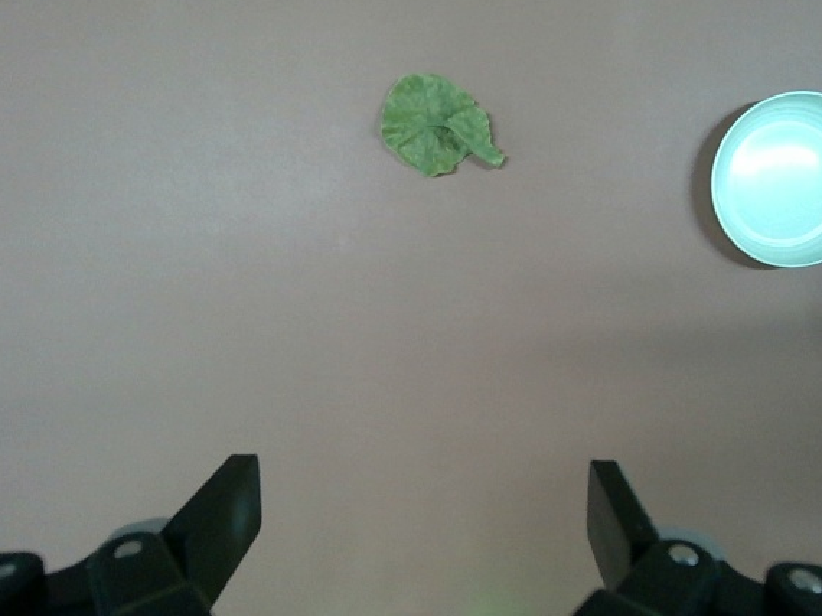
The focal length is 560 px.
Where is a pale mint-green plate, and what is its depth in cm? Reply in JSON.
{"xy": [796, 169], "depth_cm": 65.0}
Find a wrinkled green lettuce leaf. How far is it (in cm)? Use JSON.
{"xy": [434, 124], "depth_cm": 63.4}
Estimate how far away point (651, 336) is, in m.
0.675
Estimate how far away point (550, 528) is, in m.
0.697
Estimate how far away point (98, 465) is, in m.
0.679
